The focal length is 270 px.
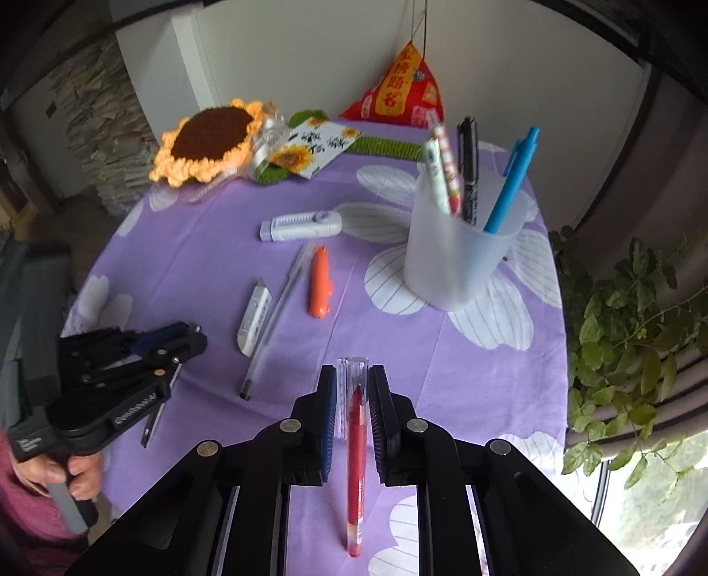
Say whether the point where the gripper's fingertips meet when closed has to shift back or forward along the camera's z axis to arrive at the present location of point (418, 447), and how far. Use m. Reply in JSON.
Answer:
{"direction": "back", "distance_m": 0.060}

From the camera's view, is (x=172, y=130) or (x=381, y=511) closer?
(x=381, y=511)

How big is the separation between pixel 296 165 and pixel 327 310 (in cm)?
18.2

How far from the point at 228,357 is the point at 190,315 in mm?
63

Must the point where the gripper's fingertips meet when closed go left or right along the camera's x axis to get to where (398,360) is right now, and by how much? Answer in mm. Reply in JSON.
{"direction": "right", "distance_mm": 34}

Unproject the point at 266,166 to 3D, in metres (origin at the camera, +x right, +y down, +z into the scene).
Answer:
(-0.098, -0.156, 0.275)

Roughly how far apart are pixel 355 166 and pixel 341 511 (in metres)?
0.348

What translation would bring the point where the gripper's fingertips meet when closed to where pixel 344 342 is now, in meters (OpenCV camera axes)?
(-0.007, -0.007, 0.075)

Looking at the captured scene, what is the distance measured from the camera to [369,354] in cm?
19.9

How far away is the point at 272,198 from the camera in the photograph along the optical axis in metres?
0.288

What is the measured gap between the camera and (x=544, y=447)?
5.91 inches

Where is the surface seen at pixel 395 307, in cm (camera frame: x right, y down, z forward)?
(3.5, 0.4, 21.6)

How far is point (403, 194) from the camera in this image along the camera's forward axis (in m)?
0.280

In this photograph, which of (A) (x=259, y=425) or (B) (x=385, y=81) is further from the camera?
(B) (x=385, y=81)

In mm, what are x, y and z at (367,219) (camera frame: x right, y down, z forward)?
(16, -84, 264)

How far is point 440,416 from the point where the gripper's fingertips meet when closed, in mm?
86

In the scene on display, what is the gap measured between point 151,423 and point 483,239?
11.13 inches

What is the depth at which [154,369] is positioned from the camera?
0.137 metres

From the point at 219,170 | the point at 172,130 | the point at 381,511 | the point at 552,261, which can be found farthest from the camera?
the point at 172,130

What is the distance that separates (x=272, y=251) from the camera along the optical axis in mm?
251

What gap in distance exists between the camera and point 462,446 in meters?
0.068

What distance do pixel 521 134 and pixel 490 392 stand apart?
1.989ft

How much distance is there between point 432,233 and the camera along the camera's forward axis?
0.508 feet

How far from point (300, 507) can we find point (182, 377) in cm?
14.0

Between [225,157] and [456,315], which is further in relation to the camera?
[225,157]

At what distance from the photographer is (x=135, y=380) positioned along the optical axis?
4.72 inches

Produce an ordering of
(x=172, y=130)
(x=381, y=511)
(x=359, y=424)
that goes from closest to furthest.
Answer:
(x=359, y=424)
(x=381, y=511)
(x=172, y=130)
